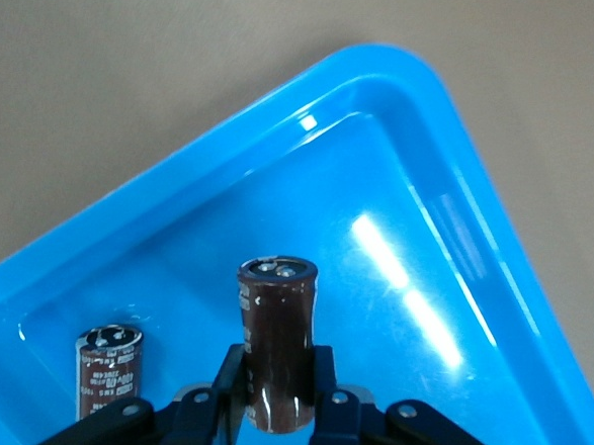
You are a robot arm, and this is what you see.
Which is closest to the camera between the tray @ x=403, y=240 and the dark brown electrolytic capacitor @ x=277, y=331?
dark brown electrolytic capacitor
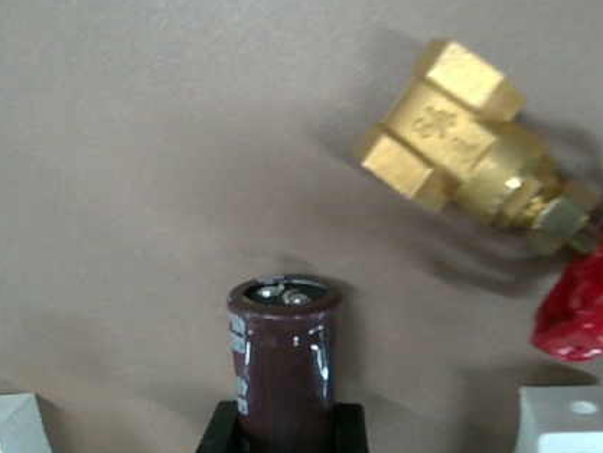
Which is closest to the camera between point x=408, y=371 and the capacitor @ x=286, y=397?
capacitor @ x=286, y=397
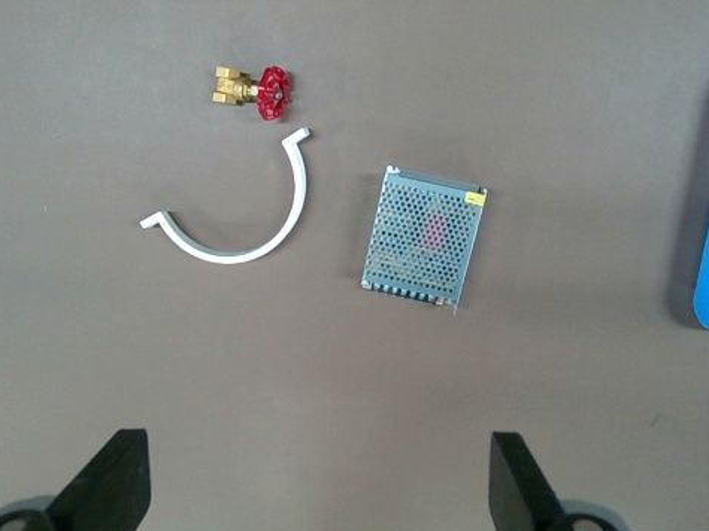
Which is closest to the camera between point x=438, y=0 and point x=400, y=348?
point x=438, y=0
